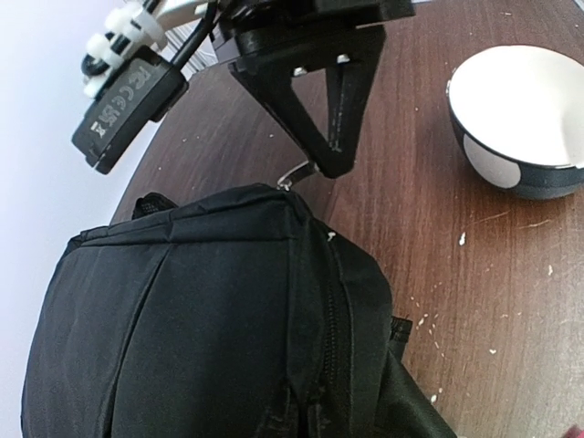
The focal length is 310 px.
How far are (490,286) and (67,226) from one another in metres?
0.570

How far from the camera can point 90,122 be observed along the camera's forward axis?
95 millimetres

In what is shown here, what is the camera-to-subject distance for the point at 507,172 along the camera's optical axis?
14.0cm

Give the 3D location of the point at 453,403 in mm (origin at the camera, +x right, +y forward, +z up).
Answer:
(90, 145, -103)

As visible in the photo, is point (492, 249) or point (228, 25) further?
point (492, 249)

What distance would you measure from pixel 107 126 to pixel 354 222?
7.20 inches

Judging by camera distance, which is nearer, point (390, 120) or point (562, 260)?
point (562, 260)

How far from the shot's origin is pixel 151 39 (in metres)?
0.089

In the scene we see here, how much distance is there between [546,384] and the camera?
121mm

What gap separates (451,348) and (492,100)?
0.157 m

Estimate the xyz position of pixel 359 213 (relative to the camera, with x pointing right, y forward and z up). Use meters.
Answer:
(0.047, 0.236, 0.011)

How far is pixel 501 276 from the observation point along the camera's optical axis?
16.4 centimetres

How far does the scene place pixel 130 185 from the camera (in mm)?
480

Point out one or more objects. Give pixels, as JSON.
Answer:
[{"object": "zipper", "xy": [336, 318]}, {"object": "bag", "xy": [201, 318]}, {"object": "bowl", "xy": [521, 109]}]

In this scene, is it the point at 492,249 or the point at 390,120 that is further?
the point at 390,120

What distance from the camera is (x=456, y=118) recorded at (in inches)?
6.19

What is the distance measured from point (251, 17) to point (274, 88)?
31 mm

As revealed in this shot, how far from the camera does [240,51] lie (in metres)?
0.102
